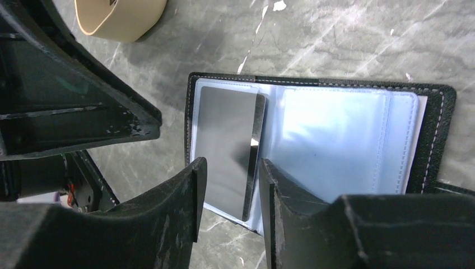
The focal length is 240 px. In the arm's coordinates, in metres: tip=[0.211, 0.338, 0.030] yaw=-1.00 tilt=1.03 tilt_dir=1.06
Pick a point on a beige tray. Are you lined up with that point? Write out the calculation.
Beige tray: at (119, 22)
Where the gripper would land if lowered straight down: (245, 161)
Offset right in the image ≈ -0.110 m
Offset up in the image ≈ 0.112 m
Image right, in the arm's axes = (cos(yaw), sin(yaw)) = (cos(-1.00), sin(-1.00)) = (0.540, -0.841)
Image up, in the arm's axes = (-sin(yaw), cos(yaw)) = (0.841, 0.540)
Move = offset right × image right + offset up × image up = -0.110 × (0.540, -0.841) + 0.112 × (0.841, 0.540) = (0.035, 0.153) m
New position = tip + move = (0.211, 0.338) + (0.035, 0.153) = (0.246, 0.491) m
Distance to move = √(0.035² + 0.153²) = 0.157 m
Lined up (within 0.02 m)? 0.157 ≥ 0.02, so no
